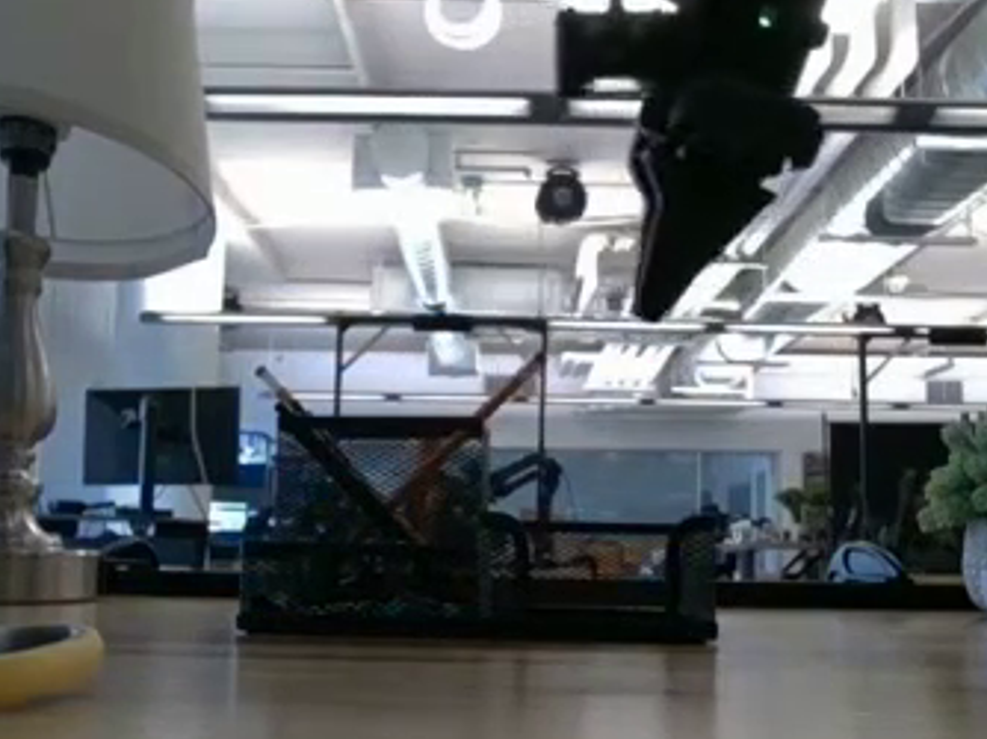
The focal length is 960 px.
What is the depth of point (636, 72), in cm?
42.2
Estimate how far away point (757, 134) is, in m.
0.362
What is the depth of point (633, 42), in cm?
40.2
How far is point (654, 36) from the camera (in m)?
0.417
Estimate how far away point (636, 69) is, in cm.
42.2
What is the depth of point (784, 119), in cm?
36.0
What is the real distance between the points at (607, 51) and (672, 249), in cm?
9.0
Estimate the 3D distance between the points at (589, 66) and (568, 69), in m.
0.009
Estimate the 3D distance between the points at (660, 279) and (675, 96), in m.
0.099
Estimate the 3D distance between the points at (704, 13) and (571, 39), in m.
0.059
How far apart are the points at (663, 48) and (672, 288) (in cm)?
10.3
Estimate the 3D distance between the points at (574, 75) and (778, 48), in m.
0.088
